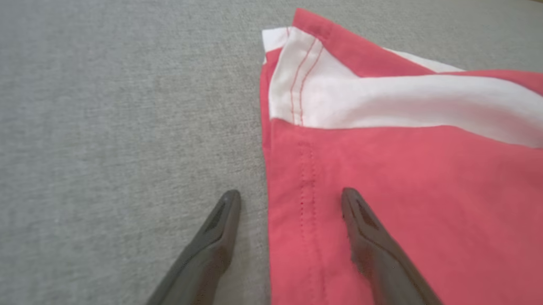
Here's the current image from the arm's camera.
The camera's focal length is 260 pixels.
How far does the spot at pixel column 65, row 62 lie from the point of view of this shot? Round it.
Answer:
12 centimetres.
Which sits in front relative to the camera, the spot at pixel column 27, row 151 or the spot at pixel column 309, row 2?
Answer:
The spot at pixel column 27, row 151.
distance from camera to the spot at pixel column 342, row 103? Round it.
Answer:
12 centimetres.
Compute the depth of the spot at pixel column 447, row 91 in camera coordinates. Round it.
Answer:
11 centimetres.
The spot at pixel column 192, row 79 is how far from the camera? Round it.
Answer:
13 centimetres.
